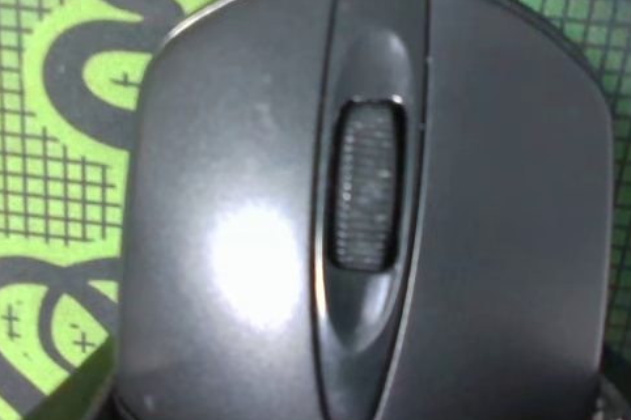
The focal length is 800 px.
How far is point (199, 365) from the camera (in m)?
0.09
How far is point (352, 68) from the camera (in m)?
0.09
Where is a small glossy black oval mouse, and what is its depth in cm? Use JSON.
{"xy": [368, 208], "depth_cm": 8.8}
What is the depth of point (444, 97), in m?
0.09
